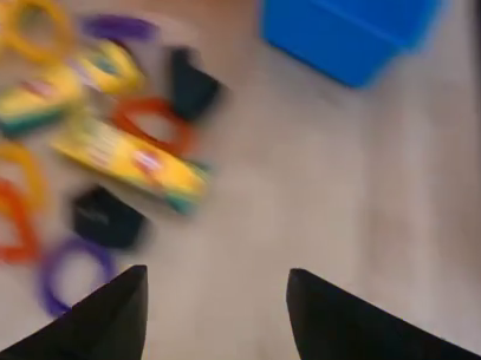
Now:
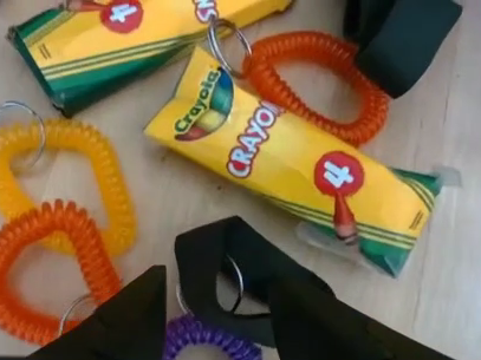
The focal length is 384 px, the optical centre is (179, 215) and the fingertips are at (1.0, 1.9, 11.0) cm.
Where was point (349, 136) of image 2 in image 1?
[169, 147]
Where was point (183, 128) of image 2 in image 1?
[71, 143]
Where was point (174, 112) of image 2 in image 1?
[68, 136]
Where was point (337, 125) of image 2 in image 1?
[162, 142]
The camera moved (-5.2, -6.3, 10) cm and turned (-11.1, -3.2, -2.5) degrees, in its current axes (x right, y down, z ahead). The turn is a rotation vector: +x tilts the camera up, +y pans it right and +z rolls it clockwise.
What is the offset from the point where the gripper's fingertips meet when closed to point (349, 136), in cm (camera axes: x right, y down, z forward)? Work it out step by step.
Same point in image 1: (169, 147)
Lens distortion: small
Corrected for the turn = (169, 147) rotated by (11.1, 3.2, 2.5) degrees = (195, 67)
Parallax in x = 195 - 349 = -154 px
Pixels from centre = 195 - 179 = 16 px
Depth = (focal length × move right - pixels from centre × move ahead) / parallax = (384 × (-5.2) - 16 × 10) / (-154) = (-1996.8 - 160) / (-154) = -2156.8 / (-154) = 14.0 cm
Right of the camera = (x - centre x) × depth / focal length = (349 - 179) × 14.0 / 384 = 6.2 cm
Down from the camera = (y - centre y) × depth / focal length = (136 - 215) × 14.0 / 384 = -2.9 cm
From the fingertips = (right, down, depth) - fingertips = (6.2, -2.9, 14.0) - (1.0, 1.9, 11.0) = (5.2, -4.8, 3.0) cm
Between the fingers? no
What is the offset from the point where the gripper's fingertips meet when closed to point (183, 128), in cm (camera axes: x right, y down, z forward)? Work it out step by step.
Same point in image 1: (71, 143)
Lens distortion: small
Corrected for the turn = (71, 143) rotated by (11.1, 3.2, 2.5) degrees = (93, 59)
Parallax in x = 93 - 183 = -90 px
Pixels from centre = 93 - 179 = -86 px
Depth = (focal length × move right - pixels from centre × move ahead) / parallax = (384 × (-5.2) - (-86) × 10) / (-90) = (-1996.8 - (-860)) / (-90) = -1136.8 / (-90) = 12.6 cm
Right of the camera = (x - centre x) × depth / focal length = (183 - 179) × 12.6 / 384 = 0.1 cm
Down from the camera = (y - centre y) × depth / focal length = (128 - 215) × 12.6 / 384 = -2.9 cm
From the fingertips = (right, down, depth) - fingertips = (0.1, -2.9, 12.6) - (1.0, 1.9, 11.0) = (-0.9, -4.8, 1.6) cm
Between the fingers? no
